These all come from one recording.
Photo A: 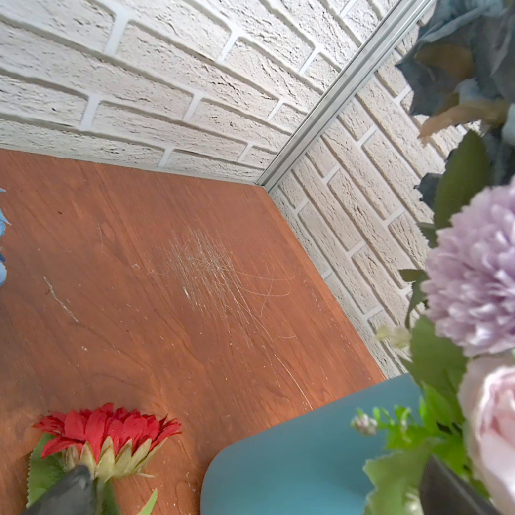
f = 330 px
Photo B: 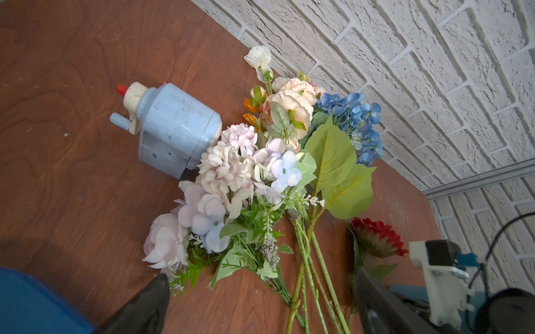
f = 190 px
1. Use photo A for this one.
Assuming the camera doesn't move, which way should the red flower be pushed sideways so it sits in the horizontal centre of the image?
right
